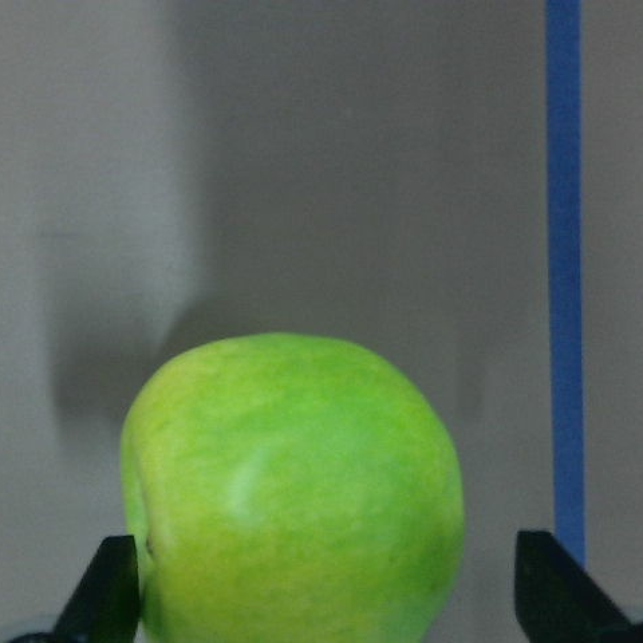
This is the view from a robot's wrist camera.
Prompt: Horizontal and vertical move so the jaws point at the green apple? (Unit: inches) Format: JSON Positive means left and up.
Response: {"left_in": 0.3, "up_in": 1.0}

